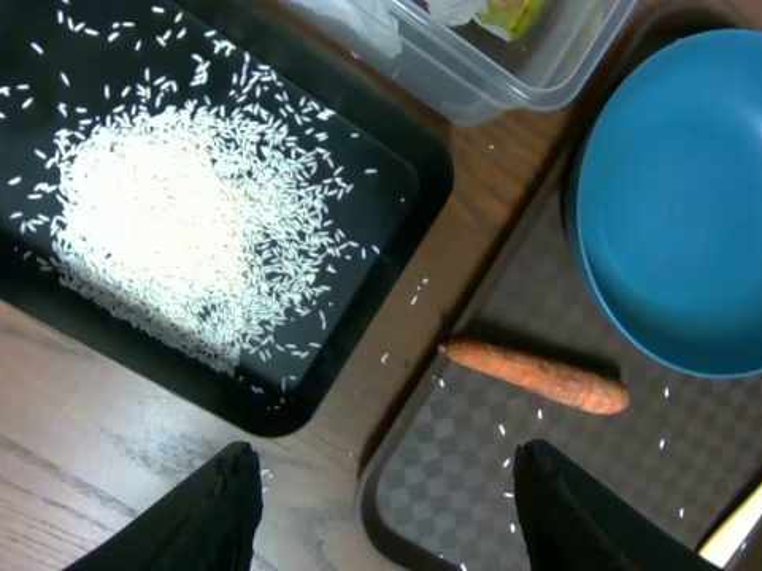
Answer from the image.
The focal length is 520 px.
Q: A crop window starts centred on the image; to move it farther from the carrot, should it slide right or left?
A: Left
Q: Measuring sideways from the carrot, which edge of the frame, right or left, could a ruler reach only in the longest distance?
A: Left
